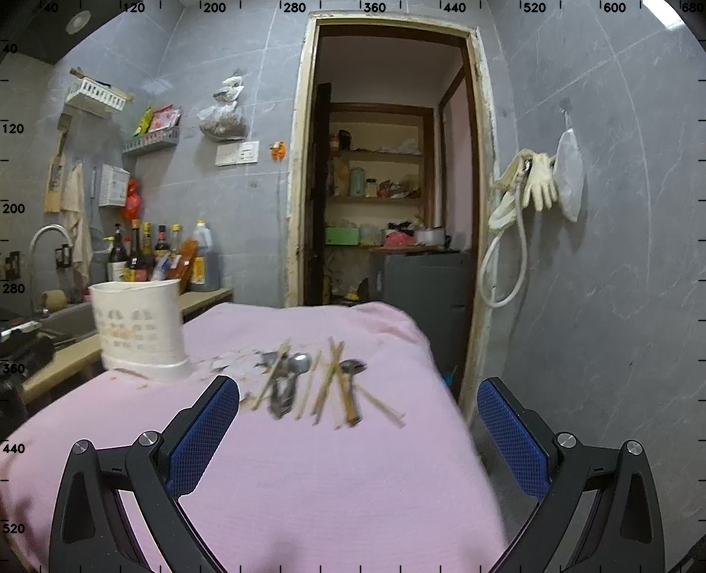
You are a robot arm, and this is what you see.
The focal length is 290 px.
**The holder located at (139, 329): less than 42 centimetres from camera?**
Yes.

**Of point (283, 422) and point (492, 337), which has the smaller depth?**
Point (283, 422).

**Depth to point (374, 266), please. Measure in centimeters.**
157.6 centimetres.

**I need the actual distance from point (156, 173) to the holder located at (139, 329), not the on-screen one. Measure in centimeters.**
99.6 centimetres.

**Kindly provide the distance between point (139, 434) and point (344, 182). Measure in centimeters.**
224.6 centimetres.

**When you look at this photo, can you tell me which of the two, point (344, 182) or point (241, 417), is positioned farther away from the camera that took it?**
Point (344, 182).

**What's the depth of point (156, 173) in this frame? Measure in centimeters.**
92.6 centimetres.

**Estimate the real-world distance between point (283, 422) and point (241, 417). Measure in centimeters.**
4.7 centimetres.

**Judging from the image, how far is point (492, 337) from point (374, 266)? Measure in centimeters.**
77.3 centimetres.

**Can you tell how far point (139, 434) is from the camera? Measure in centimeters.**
19.4 centimetres.

